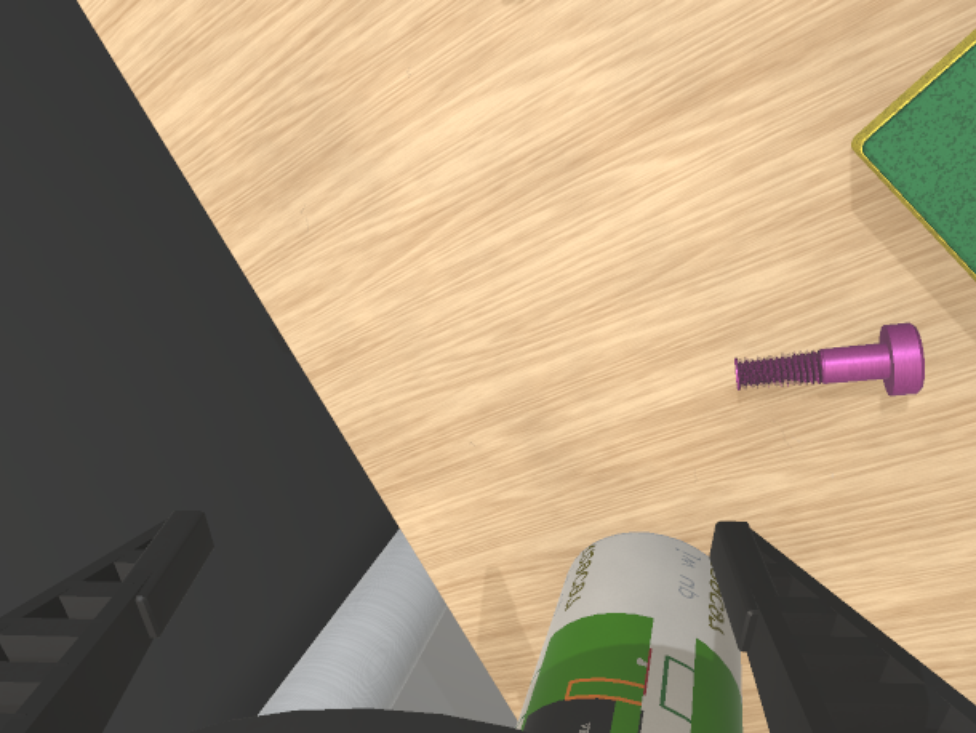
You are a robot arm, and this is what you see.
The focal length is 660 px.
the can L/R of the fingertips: Right.
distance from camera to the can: 207 mm.
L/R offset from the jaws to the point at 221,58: 104 mm to the left.
